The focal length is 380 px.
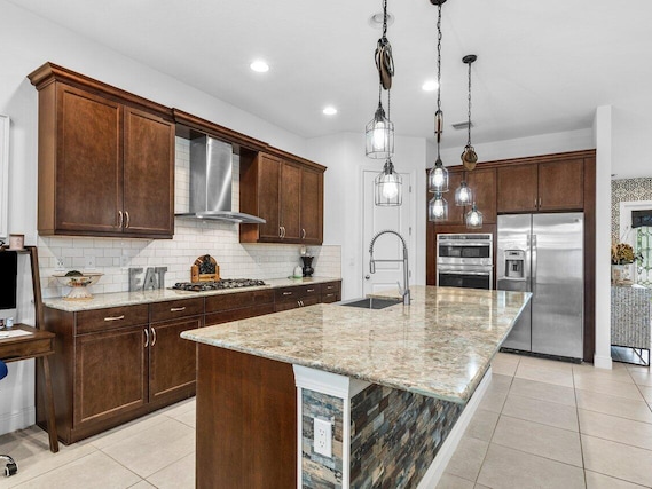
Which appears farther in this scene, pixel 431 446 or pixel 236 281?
pixel 236 281

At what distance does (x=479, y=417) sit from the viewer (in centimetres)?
298

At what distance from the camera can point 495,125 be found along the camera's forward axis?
16.1ft

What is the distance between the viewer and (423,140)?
550cm

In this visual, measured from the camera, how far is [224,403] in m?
1.63

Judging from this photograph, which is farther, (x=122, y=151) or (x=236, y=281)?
(x=236, y=281)

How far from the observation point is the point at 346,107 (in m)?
4.40

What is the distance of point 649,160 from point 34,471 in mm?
8903

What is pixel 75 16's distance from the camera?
108 inches

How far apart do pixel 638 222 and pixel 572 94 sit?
5.41m

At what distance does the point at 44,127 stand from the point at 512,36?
3.54 meters

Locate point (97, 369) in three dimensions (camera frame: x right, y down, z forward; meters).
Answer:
(-1.56, 0.86, 2.56)

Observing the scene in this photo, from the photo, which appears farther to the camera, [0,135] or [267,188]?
[267,188]

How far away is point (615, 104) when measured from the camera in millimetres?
4202

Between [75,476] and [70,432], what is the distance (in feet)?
1.33

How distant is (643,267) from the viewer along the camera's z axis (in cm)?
782

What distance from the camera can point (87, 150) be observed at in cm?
275

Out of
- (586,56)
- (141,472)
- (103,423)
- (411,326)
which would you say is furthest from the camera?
(586,56)

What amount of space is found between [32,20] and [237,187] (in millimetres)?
2318

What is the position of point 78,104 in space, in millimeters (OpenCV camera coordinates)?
(-1781, -1005, 2691)

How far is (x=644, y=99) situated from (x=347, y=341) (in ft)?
15.0

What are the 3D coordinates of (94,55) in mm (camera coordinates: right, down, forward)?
(-1895, -1547, 3063)

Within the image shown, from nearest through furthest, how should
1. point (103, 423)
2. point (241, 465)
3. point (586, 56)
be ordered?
point (241, 465)
point (103, 423)
point (586, 56)
